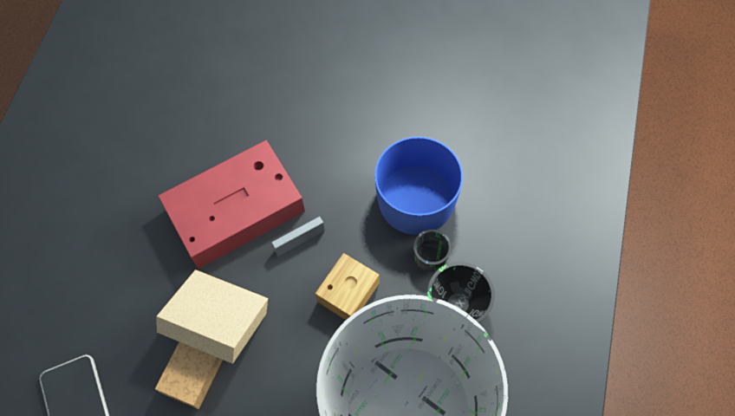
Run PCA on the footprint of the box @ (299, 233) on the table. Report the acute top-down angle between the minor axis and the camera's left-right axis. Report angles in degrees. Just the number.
62
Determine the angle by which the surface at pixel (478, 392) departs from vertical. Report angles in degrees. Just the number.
18
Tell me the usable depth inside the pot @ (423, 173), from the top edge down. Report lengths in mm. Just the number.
75
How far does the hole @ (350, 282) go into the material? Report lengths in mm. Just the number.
4
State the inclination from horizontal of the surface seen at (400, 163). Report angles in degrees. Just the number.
85
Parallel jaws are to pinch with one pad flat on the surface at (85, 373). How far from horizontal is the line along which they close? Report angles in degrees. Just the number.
90
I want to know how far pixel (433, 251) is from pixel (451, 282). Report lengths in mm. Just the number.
55
